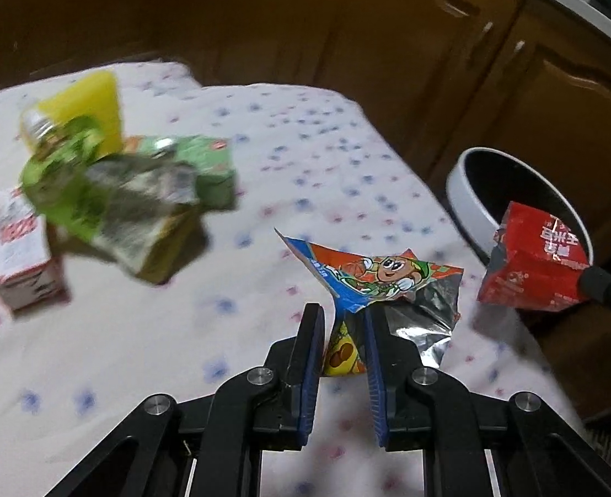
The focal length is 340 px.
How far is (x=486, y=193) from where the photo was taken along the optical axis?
1.353 feet

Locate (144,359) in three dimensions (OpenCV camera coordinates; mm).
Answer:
(-90, 62, 168)

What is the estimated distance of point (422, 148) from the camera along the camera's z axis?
727mm

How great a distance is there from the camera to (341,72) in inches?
30.16

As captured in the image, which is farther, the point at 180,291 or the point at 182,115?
the point at 182,115

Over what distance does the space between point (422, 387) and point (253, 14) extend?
1.08 meters

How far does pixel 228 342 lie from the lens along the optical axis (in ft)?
0.62

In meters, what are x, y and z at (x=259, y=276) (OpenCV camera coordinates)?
(-0.030, 0.018, 0.220)

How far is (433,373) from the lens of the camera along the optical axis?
0.08 meters

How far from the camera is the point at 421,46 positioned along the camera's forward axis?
0.60 m

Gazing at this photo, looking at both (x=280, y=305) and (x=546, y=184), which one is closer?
(x=280, y=305)

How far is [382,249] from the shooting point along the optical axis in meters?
0.26

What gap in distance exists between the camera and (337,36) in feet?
2.35

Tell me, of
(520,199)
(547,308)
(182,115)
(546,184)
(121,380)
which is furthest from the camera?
(520,199)

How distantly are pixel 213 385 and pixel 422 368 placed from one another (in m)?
0.13

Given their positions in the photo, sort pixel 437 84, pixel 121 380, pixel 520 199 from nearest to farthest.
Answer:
1. pixel 121 380
2. pixel 520 199
3. pixel 437 84

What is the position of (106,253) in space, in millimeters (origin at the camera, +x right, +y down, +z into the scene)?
(-134, 5, 201)

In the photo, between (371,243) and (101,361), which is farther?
(371,243)

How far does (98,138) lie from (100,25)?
137.1 centimetres

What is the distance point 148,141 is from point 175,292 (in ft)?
0.39

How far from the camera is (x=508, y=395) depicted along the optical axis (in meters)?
0.20

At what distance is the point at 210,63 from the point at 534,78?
106.2 centimetres

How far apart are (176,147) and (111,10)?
4.426 ft
